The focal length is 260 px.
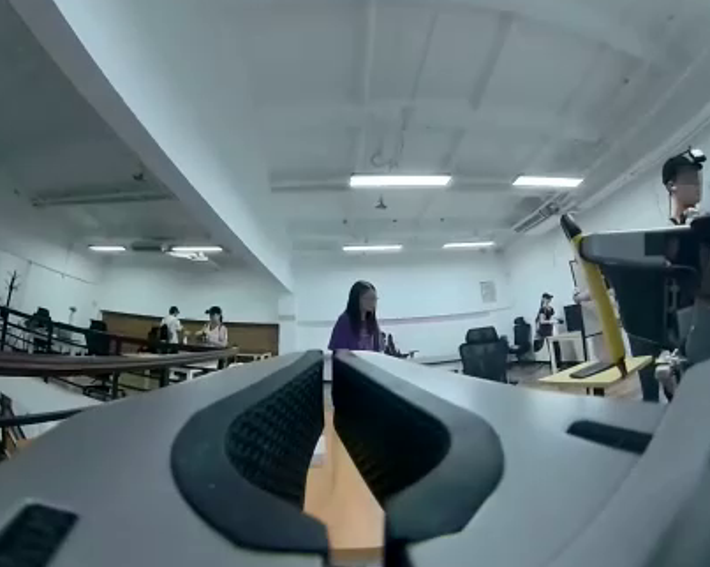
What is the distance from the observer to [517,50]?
2.047 meters

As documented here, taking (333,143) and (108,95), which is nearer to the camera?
(108,95)

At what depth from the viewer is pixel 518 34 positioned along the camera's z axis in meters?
1.848

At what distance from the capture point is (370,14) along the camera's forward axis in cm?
167.0

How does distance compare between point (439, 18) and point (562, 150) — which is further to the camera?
point (562, 150)

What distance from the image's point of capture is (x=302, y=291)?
6.553 m

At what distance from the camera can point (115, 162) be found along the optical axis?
9.672 feet

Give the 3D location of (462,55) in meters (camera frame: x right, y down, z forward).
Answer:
(1.259, -2.406, 2.153)

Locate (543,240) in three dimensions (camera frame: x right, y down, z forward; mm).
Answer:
(4620, -871, 5822)

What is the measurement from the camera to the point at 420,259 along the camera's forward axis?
678.9cm

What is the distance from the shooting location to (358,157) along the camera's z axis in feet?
12.295

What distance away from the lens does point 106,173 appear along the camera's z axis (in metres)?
3.142

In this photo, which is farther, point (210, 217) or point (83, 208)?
point (83, 208)

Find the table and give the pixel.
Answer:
[342,500]

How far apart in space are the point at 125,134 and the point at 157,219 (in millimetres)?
4868

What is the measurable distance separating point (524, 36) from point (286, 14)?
2.549 metres

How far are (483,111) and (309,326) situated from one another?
18.511 ft

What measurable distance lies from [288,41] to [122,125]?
1895 millimetres
